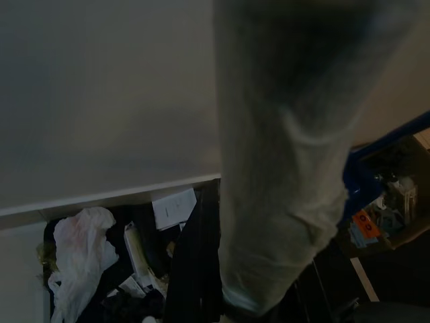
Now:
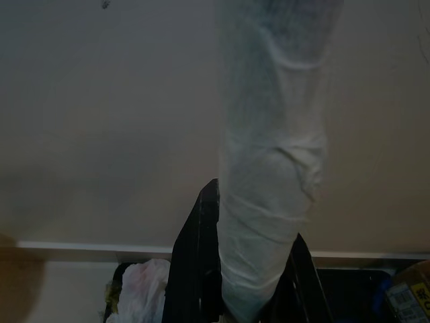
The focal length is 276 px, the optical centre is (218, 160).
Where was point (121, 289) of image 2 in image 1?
[55, 247]
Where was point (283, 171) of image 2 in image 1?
moved
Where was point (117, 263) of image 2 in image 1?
[44, 223]
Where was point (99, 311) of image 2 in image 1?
[36, 275]
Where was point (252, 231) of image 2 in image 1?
moved
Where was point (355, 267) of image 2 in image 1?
hidden
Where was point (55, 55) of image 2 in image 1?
out of view
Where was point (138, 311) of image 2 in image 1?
[81, 263]
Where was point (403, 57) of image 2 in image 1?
out of view
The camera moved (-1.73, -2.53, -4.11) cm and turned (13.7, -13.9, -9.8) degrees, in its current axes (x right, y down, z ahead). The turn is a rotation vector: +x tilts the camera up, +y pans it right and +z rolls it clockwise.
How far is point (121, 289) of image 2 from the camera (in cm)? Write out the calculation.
Same point in image 1: (55, 247)
Lens distortion: small
Without the rotation = (55, 247) rotated by (-13.7, 13.9, 9.8) degrees = (108, 287)
Shift in x = 108 - 121 = -13 px
Pixels from centre = 108 - 218 = -110 px
Depth = (focal length × move right - pixels from centre × move ahead) / shift = (276 × (-1.73) - (-110) × (-4.11)) / (-13) = (-477.48 - 452.1) / (-13) = -929.58 / (-13) = 71.5 cm
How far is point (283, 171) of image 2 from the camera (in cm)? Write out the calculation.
Same point in image 1: it moved, so can't triangulate
Estimated depth ≈ 5.8 cm
